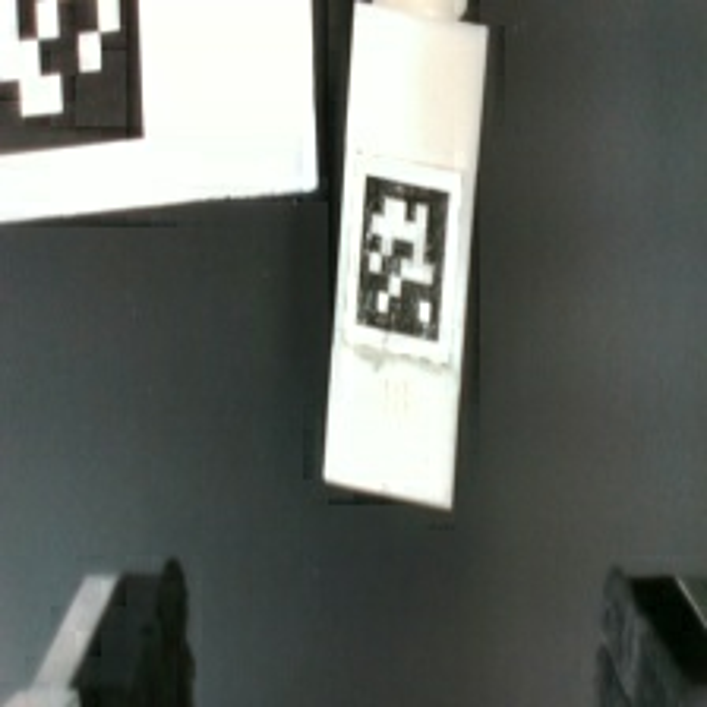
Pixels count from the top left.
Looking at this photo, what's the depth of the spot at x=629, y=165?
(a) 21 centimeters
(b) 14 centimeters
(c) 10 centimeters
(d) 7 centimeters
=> (b)
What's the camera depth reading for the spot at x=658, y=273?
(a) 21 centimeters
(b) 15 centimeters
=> (b)
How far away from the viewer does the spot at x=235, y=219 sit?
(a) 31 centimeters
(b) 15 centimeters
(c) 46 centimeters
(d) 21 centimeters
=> (b)
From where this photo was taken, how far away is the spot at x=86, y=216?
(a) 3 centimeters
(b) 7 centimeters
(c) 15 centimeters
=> (c)
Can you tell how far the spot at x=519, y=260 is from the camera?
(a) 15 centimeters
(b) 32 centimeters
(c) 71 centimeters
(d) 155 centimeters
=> (a)
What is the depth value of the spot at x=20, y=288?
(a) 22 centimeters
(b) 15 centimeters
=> (b)
